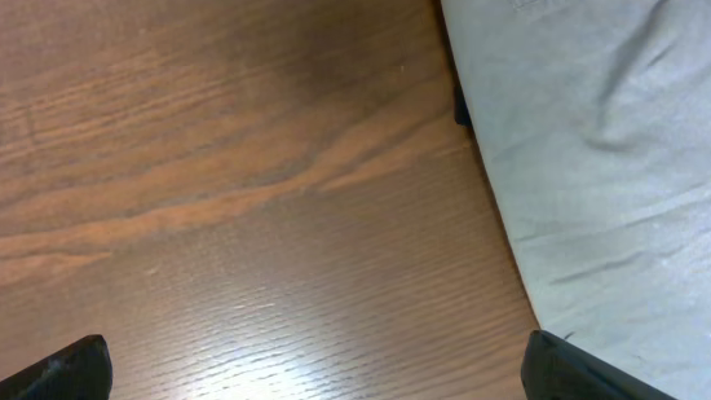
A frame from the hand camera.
Q: To center the grey cloth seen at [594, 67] on the gripper's axis, what sideways and vertical motion is required?
[1] left: 15 cm / up: 5 cm
[2] right: 15 cm / up: 5 cm
[3] left: 15 cm / down: 5 cm
[4] right: 15 cm / down: 5 cm
A: [2]
Q: I'd like the distance from the camera to the grey cloth.
[1] 11 cm
[2] 23 cm
A: [2]
